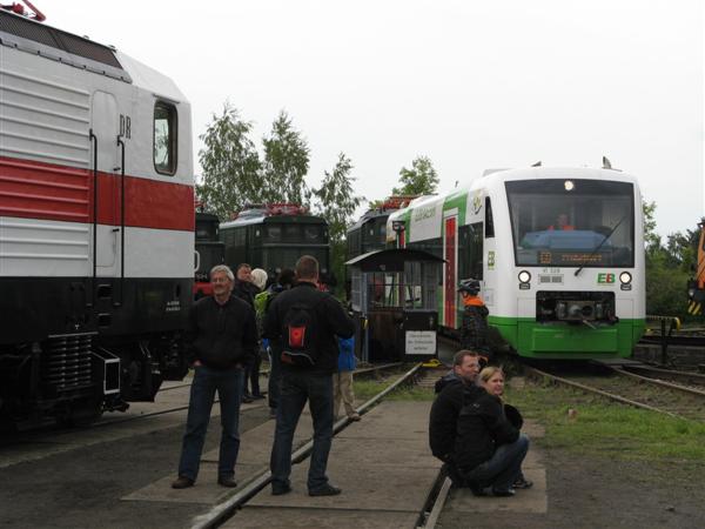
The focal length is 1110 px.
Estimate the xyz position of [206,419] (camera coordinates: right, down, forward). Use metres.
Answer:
(-1.10, 1.16, 8.37)

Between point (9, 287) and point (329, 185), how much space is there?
5874cm

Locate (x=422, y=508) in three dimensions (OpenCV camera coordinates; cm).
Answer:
(47, 165, 752)

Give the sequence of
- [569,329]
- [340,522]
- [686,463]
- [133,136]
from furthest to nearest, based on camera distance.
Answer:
1. [569,329]
2. [133,136]
3. [686,463]
4. [340,522]

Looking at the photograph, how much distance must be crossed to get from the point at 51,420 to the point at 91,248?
71.8 inches

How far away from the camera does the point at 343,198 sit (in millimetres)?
67562

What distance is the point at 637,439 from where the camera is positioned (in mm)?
10664

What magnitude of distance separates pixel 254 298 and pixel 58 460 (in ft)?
15.9

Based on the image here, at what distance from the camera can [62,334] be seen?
32.7 ft

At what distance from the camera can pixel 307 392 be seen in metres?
8.03

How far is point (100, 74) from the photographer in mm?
10797

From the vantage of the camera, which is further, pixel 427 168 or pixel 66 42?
pixel 427 168

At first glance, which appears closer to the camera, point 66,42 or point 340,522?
point 340,522

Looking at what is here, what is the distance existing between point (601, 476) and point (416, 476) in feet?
4.77

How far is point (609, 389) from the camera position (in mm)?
16062

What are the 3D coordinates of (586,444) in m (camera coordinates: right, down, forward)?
(2.18, 1.68, 10.36)

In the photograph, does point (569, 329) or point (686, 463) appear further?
point (569, 329)

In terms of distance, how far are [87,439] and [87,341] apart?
3.58 ft

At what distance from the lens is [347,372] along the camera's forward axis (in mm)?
12242

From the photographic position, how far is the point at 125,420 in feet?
40.9

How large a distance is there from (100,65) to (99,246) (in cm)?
180

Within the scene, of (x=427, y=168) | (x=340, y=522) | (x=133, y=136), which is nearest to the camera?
(x=340, y=522)

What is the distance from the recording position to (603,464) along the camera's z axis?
30.5 feet
